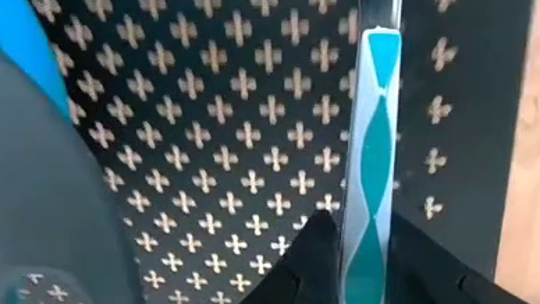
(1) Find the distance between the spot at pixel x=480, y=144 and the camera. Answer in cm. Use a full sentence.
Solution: Looking through the camera, the spot at pixel x=480, y=144 is about 12.6 cm away.
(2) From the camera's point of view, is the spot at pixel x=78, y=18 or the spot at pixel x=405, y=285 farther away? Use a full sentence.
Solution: Of the spot at pixel x=405, y=285 and the spot at pixel x=78, y=18, the one farther from the camera is the spot at pixel x=78, y=18.
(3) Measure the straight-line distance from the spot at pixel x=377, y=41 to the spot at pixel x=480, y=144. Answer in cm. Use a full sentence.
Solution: Measured point to point, the spot at pixel x=377, y=41 and the spot at pixel x=480, y=144 are 6.7 cm apart.
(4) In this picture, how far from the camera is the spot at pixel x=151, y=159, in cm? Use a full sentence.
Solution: The spot at pixel x=151, y=159 is at a depth of 14.7 cm.
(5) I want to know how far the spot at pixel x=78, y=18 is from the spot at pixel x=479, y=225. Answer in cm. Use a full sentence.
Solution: The spot at pixel x=78, y=18 and the spot at pixel x=479, y=225 sit about 13.5 cm from each other.
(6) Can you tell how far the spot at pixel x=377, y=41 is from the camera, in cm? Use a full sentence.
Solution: The distance from the camera to the spot at pixel x=377, y=41 is 7.7 cm.
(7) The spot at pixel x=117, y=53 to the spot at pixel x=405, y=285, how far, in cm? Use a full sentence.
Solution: The real-world distance between the spot at pixel x=117, y=53 and the spot at pixel x=405, y=285 is approximately 10.4 cm.
